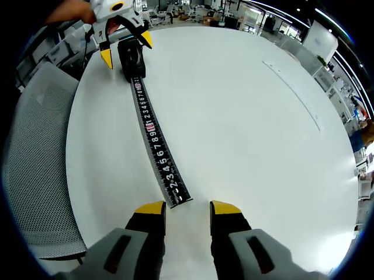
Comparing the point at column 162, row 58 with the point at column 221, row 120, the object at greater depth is the point at column 162, row 58.
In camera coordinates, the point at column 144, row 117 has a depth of 16.6 centimetres.
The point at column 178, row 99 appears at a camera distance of 19.2 centimetres.
